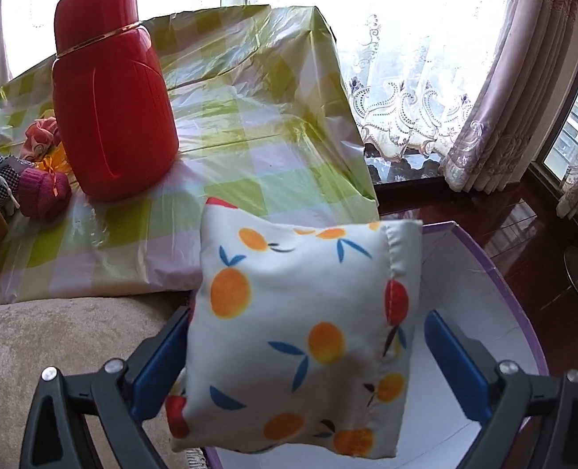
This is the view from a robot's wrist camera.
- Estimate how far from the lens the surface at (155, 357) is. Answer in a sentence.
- The surface at (155, 357) is at a depth of 0.076 meters.
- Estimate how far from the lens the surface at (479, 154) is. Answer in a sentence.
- The surface at (479, 154) is at a depth of 0.924 meters.
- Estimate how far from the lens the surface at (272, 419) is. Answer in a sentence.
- The surface at (272, 419) is at a depth of 0.075 meters.
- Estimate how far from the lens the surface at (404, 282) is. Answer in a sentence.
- The surface at (404, 282) is at a depth of 0.086 meters.
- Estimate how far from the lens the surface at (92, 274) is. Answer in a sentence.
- The surface at (92, 274) is at a depth of 0.196 meters.
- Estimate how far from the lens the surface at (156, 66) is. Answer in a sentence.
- The surface at (156, 66) is at a depth of 0.213 meters.
